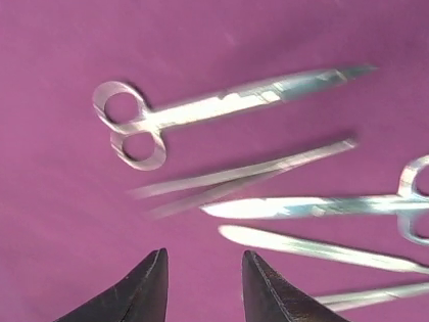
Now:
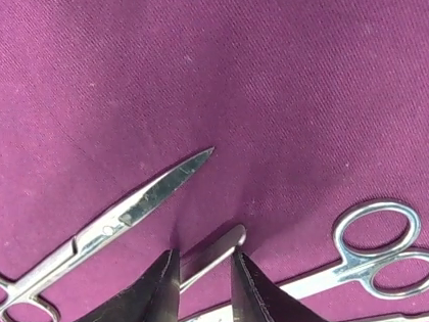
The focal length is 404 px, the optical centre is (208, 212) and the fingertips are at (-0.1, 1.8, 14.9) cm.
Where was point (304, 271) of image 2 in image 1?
[369, 193]
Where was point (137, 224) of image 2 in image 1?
[283, 103]
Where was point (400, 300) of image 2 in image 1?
[420, 247]
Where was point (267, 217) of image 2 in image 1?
[373, 135]
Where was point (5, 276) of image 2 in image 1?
[148, 101]
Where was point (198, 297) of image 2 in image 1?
[283, 183]
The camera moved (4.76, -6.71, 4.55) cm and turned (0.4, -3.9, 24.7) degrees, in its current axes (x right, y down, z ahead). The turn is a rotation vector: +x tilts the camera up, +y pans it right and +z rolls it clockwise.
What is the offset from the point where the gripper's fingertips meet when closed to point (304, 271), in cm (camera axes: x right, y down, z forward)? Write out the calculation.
Match in image 1: (369, 193)
Lens distortion: small
Corrected for the turn = (369, 193) rotated by (-0.4, 3.9, -24.7) degrees = (378, 122)
Shift in y = 122 - 271 = -149 px
Pixels from centre = 122 - 212 = -90 px
Depth = (focal length × move down - pixels from centre × move ahead) / shift = (404 × (-6.71) - (-90) × 4.55) / (-149) = (-2710.84 - (-409.5)) / (-149) = -2301.34 / (-149) = 15.4 cm
Right of the camera = (x - centre x) × depth / focal length = (304 - 208) × 15.4 / 404 = 3.7 cm
Down from the camera = (y - centre y) × depth / focal length = (271 - 212) × 15.4 / 404 = 2.2 cm
From the fingertips = (right, down, depth) - fingertips = (3.7, 2.2, 15.4) - (-0.1, 1.8, 14.9) = (3.8, 0.4, 0.5) cm
If I closed now, would that point be between the fingertips? maybe
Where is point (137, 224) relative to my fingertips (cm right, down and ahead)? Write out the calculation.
Match in image 1: (283, 103)
Lens distortion: small
Corrected for the turn = (283, 103) rotated by (-0.4, 3.9, -24.7) degrees = (258, 77)
Shift in y = 77 - 224 = -147 px
Pixels from centre = 77 - 212 = -135 px
Depth = (focal length × move down - pixels from centre × move ahead) / shift = (404 × (-6.71) - (-135) × 4.55) / (-147) = (-2710.84 - (-614.25)) / (-147) = -2096.59 / (-147) = 14.3 cm
Right of the camera = (x - centre x) × depth / focal length = (137 - 208) × 14.3 / 404 = -2.5 cm
Down from the camera = (y - centre y) × depth / focal length = (224 - 212) × 14.3 / 404 = 0.4 cm
From the fingertips = (right, down, depth) - fingertips = (-2.5, 0.4, 14.3) - (-0.1, 1.8, 14.9) = (-2.4, -1.4, -0.6) cm
If I closed now, would that point be between the fingertips? maybe
